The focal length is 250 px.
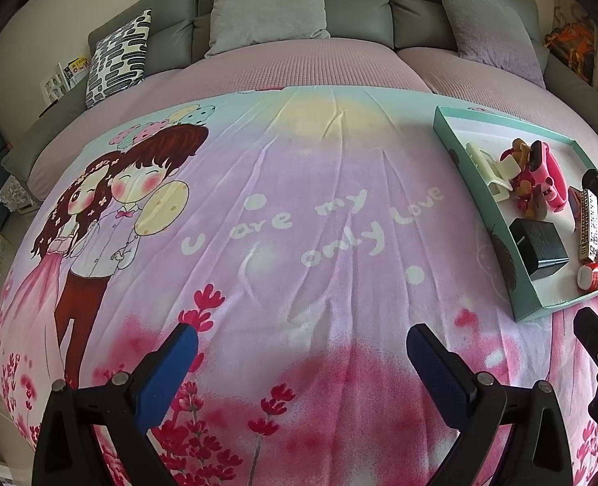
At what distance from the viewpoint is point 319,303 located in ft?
0.486

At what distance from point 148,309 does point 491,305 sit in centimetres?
24.1

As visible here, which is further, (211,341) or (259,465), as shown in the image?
(211,341)

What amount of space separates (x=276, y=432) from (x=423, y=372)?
82 mm

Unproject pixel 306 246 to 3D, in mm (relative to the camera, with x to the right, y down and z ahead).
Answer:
(5, 3, 173)

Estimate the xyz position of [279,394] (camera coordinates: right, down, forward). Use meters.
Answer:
(-0.011, 0.082, 0.118)

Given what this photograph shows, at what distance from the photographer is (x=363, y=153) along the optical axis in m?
0.223

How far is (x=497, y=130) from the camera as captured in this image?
21.9 cm

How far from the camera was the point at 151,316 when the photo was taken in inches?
5.96

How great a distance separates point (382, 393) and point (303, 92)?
1.195 feet

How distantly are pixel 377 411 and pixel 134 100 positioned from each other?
2.966ft

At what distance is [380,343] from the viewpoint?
129 mm

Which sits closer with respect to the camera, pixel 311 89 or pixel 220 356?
pixel 220 356

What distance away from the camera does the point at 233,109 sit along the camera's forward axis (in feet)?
1.009

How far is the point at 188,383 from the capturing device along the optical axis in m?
0.124

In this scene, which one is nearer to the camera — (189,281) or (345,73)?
(189,281)

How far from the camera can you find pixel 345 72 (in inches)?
15.12

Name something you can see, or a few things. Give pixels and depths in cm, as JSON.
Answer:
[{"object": "tray", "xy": [502, 251], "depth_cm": 13.9}]
